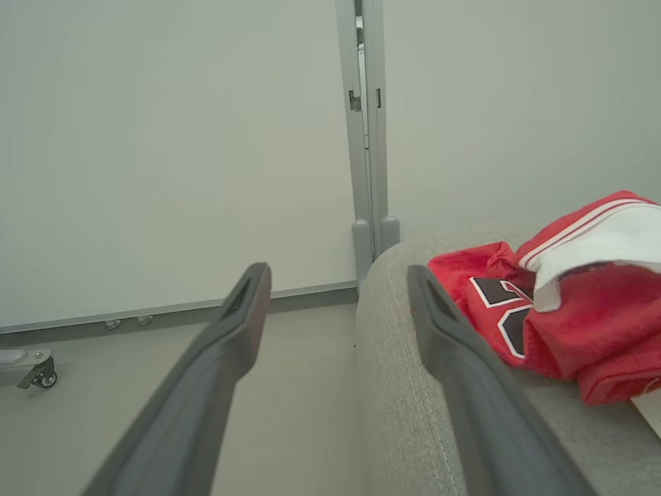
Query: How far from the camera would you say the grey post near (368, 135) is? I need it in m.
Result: 0.683
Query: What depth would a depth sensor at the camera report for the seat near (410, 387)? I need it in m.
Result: 0.266
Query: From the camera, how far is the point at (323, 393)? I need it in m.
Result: 0.648
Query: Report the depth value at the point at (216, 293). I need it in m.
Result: 0.820
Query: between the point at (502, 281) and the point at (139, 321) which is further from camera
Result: point at (139, 321)
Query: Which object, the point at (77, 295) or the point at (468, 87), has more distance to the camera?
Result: point at (77, 295)
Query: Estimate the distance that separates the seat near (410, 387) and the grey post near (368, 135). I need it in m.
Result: 0.533
